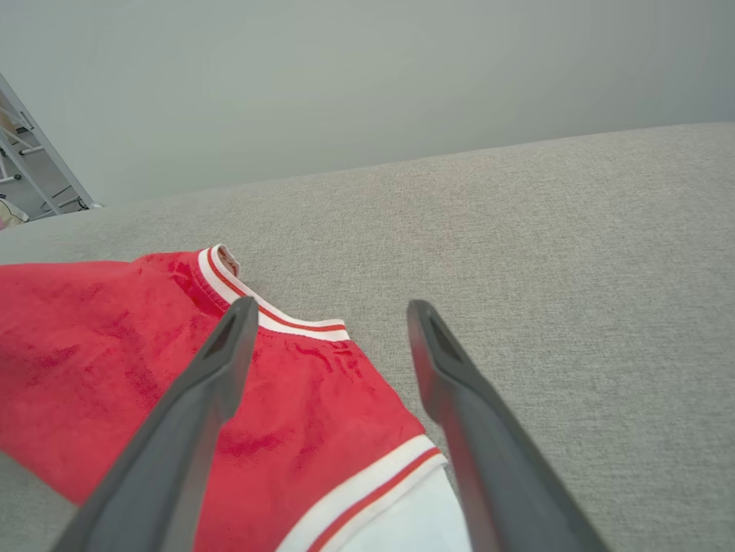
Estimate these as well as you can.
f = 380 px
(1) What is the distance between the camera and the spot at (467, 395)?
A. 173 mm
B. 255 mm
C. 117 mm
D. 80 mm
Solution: D
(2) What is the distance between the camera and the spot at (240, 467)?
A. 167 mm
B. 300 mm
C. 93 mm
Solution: A
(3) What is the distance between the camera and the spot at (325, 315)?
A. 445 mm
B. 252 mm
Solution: B
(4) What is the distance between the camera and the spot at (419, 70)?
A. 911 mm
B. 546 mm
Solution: B
